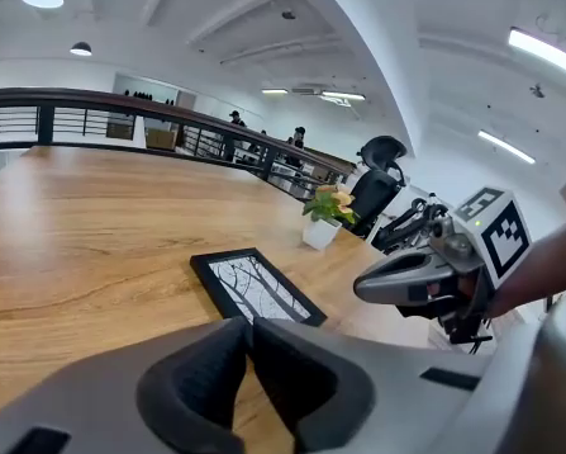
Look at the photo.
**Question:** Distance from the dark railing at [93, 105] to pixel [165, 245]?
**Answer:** roughly 79.8 cm

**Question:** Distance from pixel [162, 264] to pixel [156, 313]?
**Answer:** roughly 7.4 cm

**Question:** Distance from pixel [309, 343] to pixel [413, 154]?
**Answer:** roughly 548.9 cm

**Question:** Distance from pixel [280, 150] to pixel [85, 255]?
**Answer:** roughly 133.1 cm

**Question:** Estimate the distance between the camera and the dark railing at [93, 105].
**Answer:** roughly 44.9 cm

